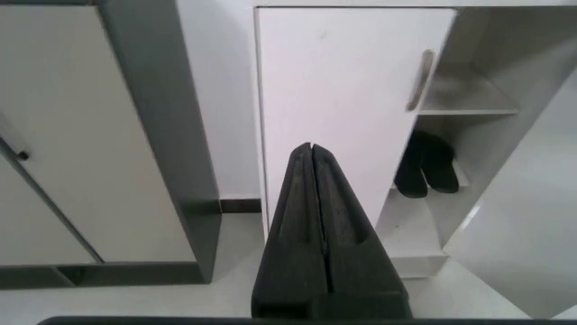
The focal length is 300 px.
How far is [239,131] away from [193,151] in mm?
143

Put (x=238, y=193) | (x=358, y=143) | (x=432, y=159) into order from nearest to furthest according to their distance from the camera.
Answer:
(x=358, y=143)
(x=432, y=159)
(x=238, y=193)

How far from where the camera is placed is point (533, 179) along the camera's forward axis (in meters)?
0.52

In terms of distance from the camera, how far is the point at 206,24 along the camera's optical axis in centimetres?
58.9

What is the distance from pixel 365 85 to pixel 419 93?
77 millimetres

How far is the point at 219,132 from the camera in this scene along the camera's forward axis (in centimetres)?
77.2

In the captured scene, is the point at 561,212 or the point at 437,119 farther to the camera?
the point at 437,119

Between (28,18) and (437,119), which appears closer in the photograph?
(28,18)

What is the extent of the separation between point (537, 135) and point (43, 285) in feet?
3.81

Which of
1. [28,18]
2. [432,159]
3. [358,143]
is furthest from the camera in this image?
[432,159]

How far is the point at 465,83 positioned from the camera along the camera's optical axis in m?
0.57

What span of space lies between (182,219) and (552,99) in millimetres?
679

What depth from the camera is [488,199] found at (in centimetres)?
59.3

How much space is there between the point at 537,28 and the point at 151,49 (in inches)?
24.69

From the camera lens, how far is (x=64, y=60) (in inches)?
14.47

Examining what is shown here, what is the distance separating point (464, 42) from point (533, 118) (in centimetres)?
23.0

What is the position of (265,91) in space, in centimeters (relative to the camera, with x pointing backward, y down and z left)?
(-40.4, -10.3, 3.1)

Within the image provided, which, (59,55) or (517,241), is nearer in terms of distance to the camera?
(59,55)

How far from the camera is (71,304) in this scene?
76.3cm

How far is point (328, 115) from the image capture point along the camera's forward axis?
432 mm

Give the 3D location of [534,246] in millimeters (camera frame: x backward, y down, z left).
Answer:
(-568, 156, -478)

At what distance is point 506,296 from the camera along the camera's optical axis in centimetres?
65.9

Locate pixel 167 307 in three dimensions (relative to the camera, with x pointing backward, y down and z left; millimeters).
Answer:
(-763, 367, 316)
